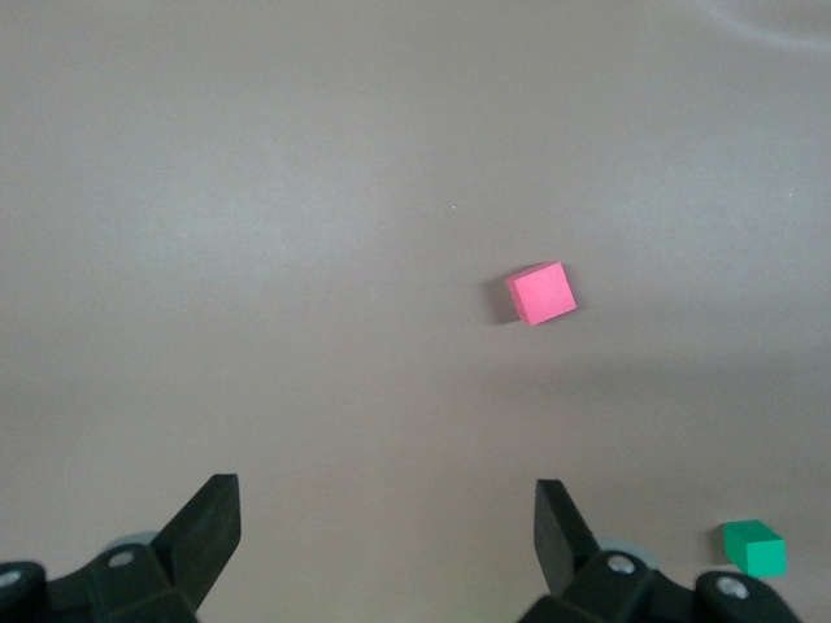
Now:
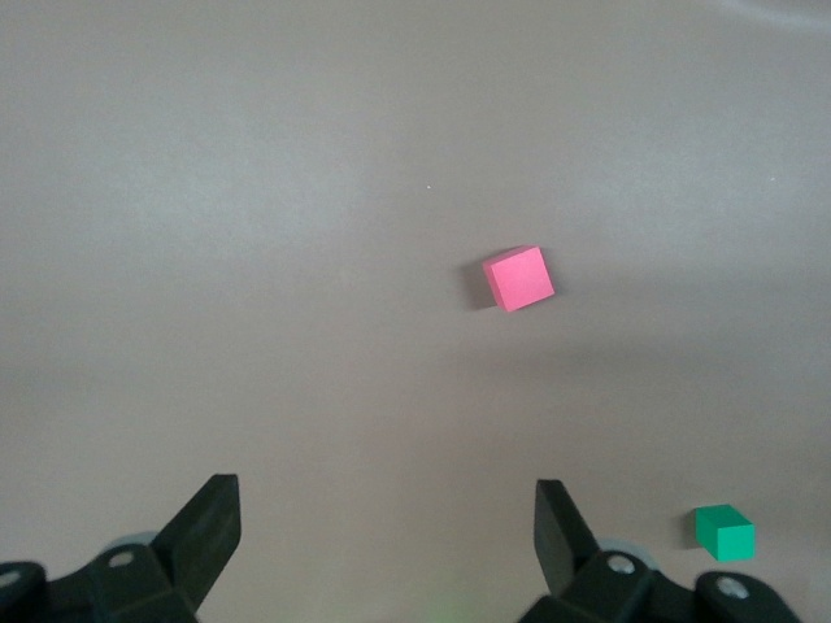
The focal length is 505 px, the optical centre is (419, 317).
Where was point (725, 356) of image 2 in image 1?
[748, 369]
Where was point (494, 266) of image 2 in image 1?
[517, 282]
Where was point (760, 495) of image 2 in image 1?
[789, 510]
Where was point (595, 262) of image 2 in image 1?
[615, 278]
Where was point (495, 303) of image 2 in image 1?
[518, 317]
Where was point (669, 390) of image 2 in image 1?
[692, 403]
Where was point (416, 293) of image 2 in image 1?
[441, 309]
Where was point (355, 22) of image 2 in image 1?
[383, 55]
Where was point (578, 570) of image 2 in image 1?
on the gripper
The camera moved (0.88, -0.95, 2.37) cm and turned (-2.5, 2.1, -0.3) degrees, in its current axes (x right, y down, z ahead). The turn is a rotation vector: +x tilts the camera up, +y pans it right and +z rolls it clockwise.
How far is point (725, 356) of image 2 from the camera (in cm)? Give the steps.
In image 1: (748, 369)
Lens distortion: small
With the camera's turn undone = (748, 369) rotated by (2.5, -2.1, 0.3) degrees = (721, 348)
Shift in y = 348 − 356 = -8 px, too small to triangulate
Depth ≈ 66.6 cm
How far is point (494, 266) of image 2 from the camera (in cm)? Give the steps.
In image 1: (517, 282)
Lens distortion: small
With the camera's turn undone = (517, 282) rotated by (2.5, -2.1, 0.3) degrees = (499, 261)
Shift in x = 499 − 494 = 5 px, too small to triangulate
Depth ≈ 57.6 cm
